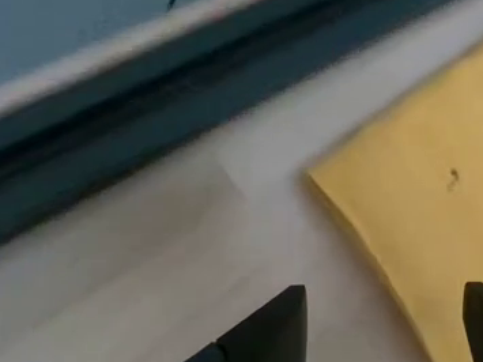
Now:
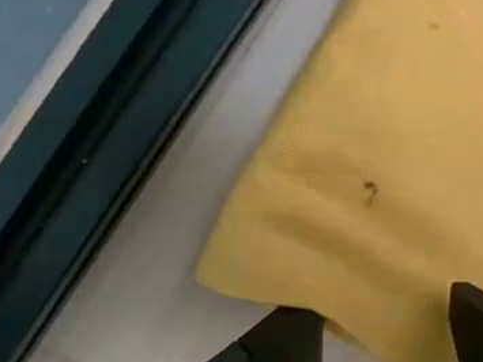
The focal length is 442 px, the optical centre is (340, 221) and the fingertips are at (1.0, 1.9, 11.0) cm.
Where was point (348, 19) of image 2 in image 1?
[476, 58]
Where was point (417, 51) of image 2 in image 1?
out of view
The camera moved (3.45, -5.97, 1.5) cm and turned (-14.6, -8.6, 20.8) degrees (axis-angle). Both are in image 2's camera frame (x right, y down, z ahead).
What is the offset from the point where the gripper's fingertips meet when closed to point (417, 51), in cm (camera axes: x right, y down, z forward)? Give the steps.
Same point in image 1: out of view, so can't triangulate
Depth by eye ~ 10.3 cm
Right of the camera = (x - centre x) * depth / focal length = (417 - 340) * 10.3 / 442 = 1.8 cm
Down from the camera = (y - centre y) * depth / focal length = (51 - 221) * 10.3 / 442 = -4.0 cm
From the fingertips = (right, down, depth) - fingertips = (1.8, -4.0, 10.3) - (1.0, 1.9, 11.0) = (0.8, -5.9, -0.7) cm
Between the fingers? no
